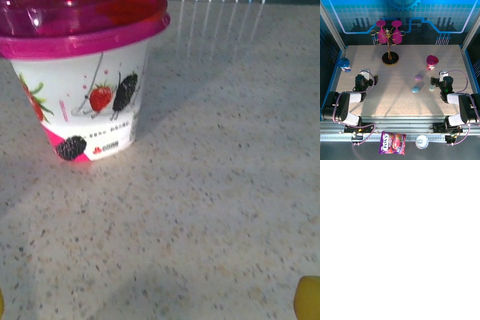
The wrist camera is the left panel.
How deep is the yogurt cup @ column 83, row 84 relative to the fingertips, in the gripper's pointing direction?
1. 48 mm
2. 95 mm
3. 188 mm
2
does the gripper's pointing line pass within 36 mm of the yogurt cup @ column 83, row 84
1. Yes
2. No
2
